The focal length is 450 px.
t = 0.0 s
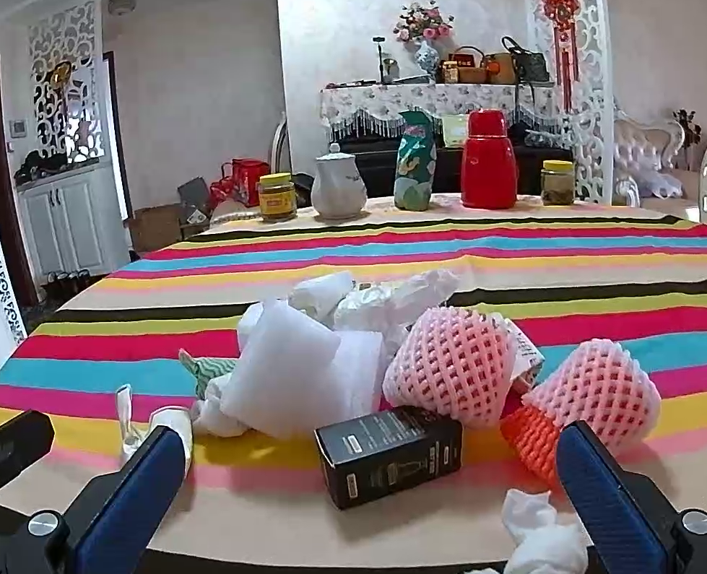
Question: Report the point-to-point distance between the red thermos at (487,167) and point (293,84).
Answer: About 2313 millimetres.

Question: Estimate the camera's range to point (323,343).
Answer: About 295 millimetres.

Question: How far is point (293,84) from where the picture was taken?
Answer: About 2873 millimetres.

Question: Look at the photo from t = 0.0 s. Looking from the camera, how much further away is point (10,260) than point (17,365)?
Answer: About 2367 millimetres.

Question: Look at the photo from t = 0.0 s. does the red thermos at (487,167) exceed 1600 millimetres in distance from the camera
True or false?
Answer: False.

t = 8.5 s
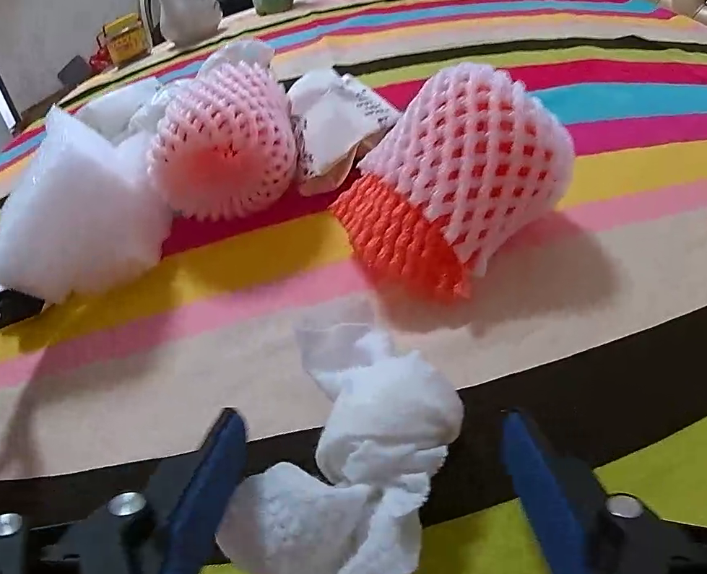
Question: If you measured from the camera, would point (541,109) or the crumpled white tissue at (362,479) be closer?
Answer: The crumpled white tissue at (362,479).

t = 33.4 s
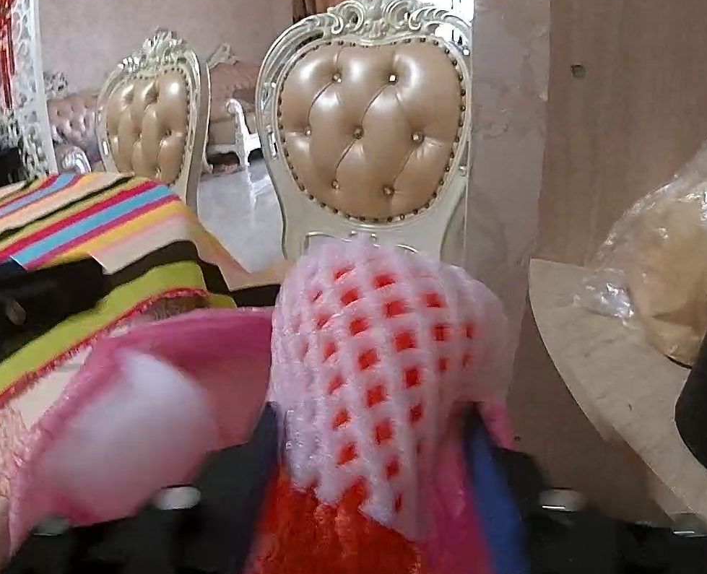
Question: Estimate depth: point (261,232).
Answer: About 2734 millimetres.

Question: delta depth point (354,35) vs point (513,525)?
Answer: About 759 millimetres.

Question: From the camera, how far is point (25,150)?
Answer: About 2192 millimetres.

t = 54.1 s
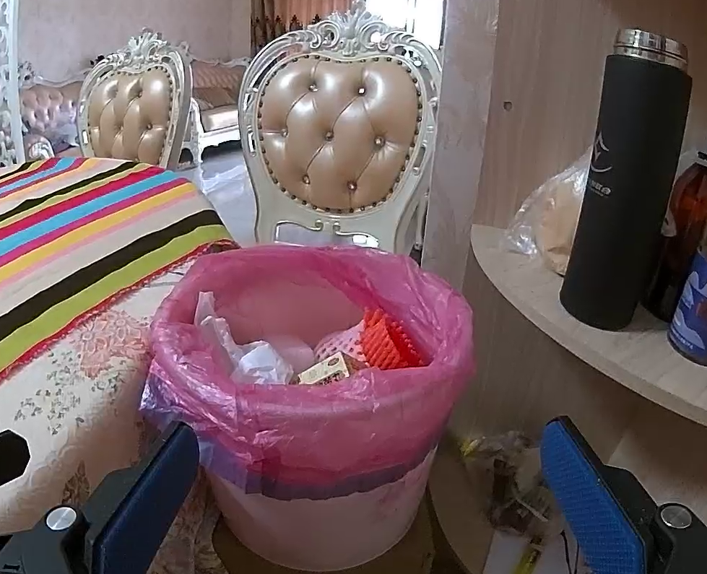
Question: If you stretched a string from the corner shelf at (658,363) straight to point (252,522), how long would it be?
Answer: About 331 millimetres.

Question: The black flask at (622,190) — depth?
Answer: About 255 millimetres.

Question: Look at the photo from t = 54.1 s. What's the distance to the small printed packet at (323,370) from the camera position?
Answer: About 329 millimetres.

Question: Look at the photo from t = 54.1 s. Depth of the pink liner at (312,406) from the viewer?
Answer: About 233 millimetres.

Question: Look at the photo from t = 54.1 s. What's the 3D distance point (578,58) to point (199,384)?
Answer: About 447 millimetres.

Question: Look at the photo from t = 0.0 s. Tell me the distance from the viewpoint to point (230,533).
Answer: About 230 millimetres.

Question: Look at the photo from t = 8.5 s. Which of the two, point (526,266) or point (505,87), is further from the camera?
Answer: Point (526,266).

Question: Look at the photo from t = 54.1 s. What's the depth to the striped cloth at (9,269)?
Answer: About 409 millimetres.

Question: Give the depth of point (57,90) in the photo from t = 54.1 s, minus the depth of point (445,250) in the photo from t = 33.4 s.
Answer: 1873 millimetres.

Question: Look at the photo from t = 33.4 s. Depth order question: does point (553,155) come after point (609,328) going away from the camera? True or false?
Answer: True.

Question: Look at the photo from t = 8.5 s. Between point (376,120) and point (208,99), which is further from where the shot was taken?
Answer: Point (376,120).

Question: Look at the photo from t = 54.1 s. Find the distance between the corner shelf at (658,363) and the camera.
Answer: About 259 millimetres.

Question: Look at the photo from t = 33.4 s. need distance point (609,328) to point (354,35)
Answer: About 831 millimetres.

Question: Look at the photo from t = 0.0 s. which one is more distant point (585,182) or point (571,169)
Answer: Point (585,182).

